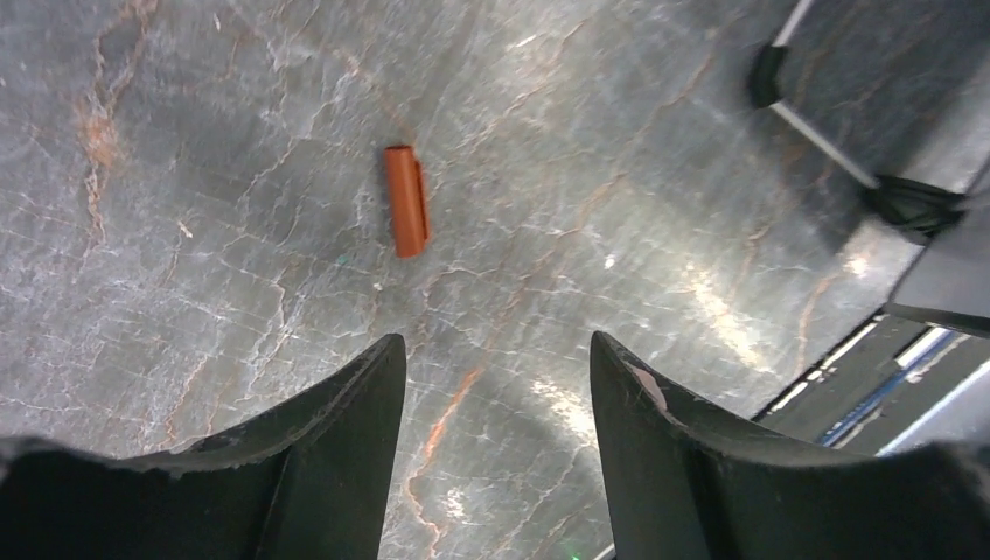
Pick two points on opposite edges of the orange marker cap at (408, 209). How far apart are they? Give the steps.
Physical size ≈ 4.2 cm
Edges: (400, 144), (414, 256)
Apparent size = sqrt((414 - 400)^2 + (256 - 144)^2) = 113 px
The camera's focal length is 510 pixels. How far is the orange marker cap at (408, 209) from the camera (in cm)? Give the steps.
Depth = focal length * physical size / apparent size = 510 * 4.2 / 113 = 19.0 cm
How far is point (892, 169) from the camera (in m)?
0.268
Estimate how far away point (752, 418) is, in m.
0.316
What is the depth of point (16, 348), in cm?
18.1
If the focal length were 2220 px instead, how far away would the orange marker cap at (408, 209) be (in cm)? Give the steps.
Depth = focal length * physical size / apparent size = 2220 * 4.2 / 113 = 82.5 cm
